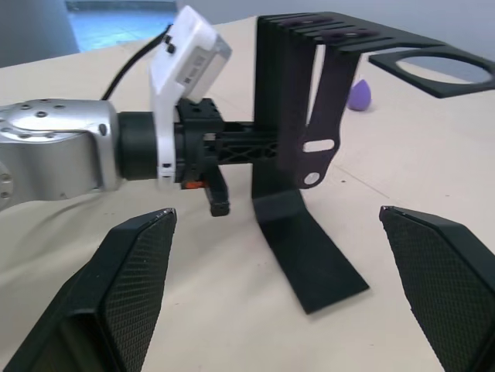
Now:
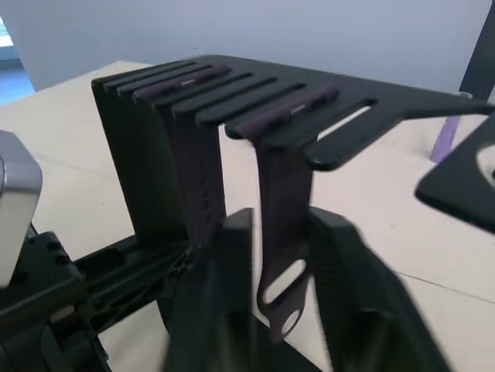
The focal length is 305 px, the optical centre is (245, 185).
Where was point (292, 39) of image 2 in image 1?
[419, 22]
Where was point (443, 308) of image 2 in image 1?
hidden
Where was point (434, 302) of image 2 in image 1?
hidden
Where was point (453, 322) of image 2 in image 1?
hidden
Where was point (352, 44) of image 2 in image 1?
[482, 37]
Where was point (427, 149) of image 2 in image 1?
out of view
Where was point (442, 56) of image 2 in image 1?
out of view
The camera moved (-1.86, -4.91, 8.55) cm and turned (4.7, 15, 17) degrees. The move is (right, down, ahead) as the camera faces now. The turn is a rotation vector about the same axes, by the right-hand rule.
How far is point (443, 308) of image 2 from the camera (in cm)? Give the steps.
Same point in image 1: hidden, so can't triangulate
Depth by eye ≈ 21.2 cm
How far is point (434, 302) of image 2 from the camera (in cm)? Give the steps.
Same point in image 1: hidden, so can't triangulate
Depth by eye ≈ 21.6 cm
